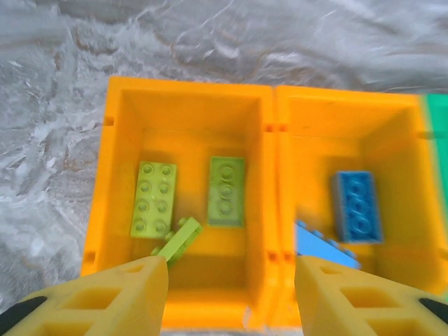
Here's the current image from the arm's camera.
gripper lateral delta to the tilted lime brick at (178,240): 1.6 inches to the left
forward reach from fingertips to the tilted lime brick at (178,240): 4.0 inches
